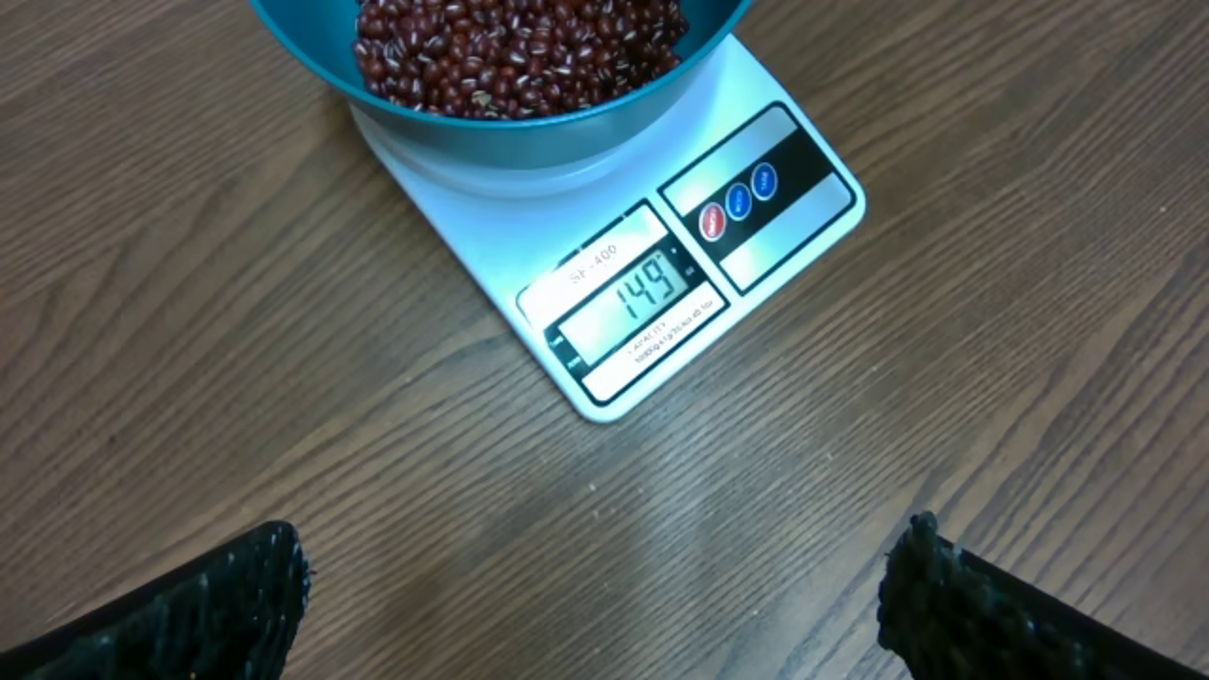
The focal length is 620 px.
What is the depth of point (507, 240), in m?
0.24
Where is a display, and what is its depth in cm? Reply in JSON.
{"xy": [628, 303], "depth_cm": 24.4}
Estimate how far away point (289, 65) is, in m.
0.28
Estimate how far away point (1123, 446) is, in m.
0.26
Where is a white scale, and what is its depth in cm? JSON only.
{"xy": [628, 248], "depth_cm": 24.7}
